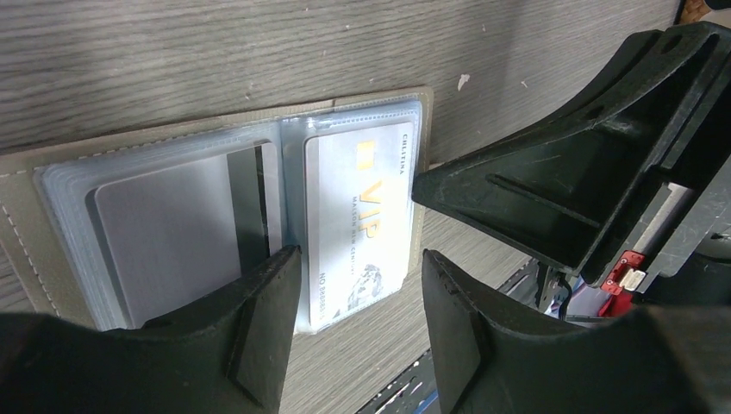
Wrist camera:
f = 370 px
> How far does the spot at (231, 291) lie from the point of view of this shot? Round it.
It's about 10 centimetres away.
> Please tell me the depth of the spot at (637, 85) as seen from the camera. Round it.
Estimated at 13 centimetres.
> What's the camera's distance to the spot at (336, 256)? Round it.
Approximately 16 centimetres.
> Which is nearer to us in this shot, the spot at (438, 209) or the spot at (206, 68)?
The spot at (206, 68) is closer.
